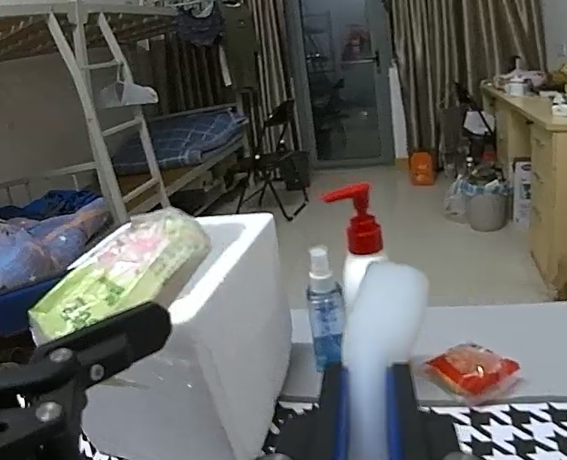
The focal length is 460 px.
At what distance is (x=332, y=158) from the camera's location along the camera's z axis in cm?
416.5

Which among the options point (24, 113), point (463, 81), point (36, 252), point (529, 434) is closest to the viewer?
point (529, 434)

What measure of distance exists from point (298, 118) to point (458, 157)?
4.859 ft

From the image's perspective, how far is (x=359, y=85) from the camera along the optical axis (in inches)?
151.32

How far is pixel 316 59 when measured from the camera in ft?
12.673

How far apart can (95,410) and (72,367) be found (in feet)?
0.893

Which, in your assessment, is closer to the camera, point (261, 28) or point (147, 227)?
point (147, 227)

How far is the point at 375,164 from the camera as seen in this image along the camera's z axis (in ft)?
13.309

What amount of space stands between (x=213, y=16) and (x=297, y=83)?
1.252 m

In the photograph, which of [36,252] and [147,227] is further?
[36,252]

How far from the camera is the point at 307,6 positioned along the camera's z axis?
370.4 cm

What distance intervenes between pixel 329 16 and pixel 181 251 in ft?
13.118

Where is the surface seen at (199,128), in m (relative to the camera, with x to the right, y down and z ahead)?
(-0.677, -0.800, 3.554)

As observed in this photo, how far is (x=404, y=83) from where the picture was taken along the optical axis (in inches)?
139.05

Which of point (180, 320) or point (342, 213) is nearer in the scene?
point (180, 320)

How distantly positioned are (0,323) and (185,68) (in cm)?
415.5

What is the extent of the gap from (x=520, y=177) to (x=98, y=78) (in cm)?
228.2

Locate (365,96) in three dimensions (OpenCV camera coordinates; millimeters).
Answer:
(689, -1171, 3867)

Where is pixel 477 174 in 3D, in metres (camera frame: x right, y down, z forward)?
(1.080, -0.324, 2.426)

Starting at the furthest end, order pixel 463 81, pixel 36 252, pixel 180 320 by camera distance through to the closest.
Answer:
pixel 463 81 → pixel 36 252 → pixel 180 320

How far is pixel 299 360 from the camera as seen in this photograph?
18.83 inches

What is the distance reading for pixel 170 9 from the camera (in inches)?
104.11

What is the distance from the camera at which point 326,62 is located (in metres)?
3.849
